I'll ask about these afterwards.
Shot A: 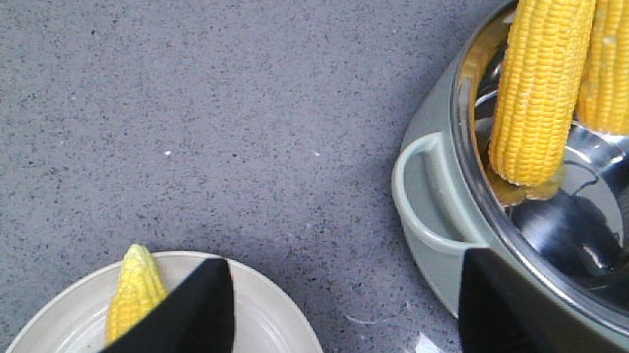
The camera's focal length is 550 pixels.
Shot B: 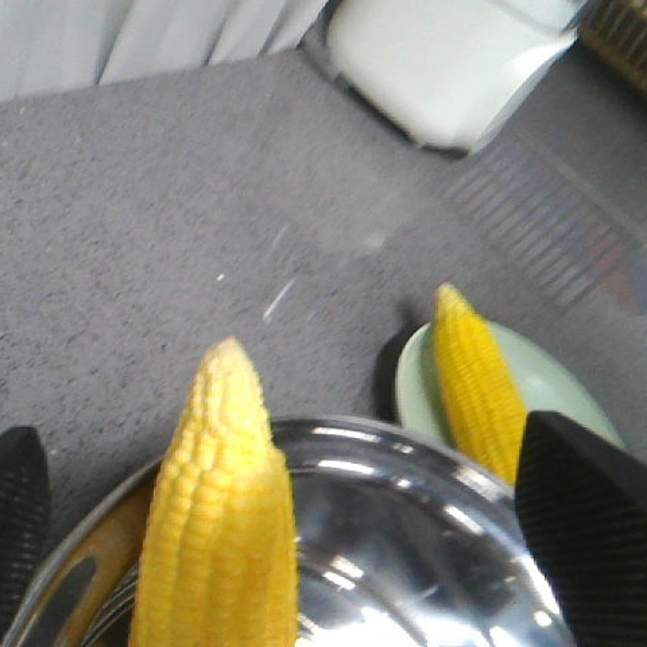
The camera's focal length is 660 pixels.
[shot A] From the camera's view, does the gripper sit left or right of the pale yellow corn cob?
left

